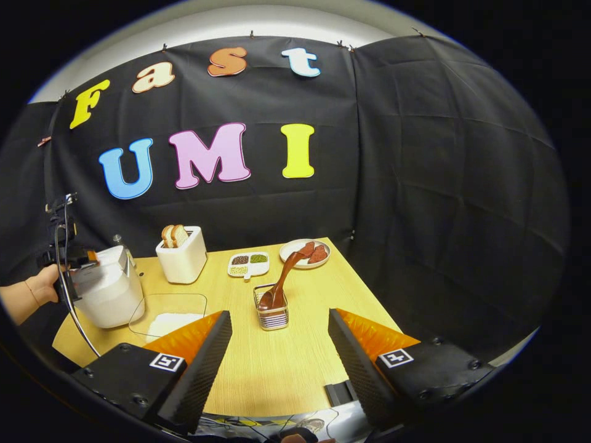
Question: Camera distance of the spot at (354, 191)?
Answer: Maybe 1048 mm.

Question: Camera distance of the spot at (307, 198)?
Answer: Maybe 994 mm.

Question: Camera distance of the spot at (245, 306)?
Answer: Maybe 524 mm.

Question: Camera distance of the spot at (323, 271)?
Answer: Maybe 682 mm.

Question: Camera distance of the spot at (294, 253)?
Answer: Maybe 483 mm.

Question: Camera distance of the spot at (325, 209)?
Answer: Maybe 1041 mm.

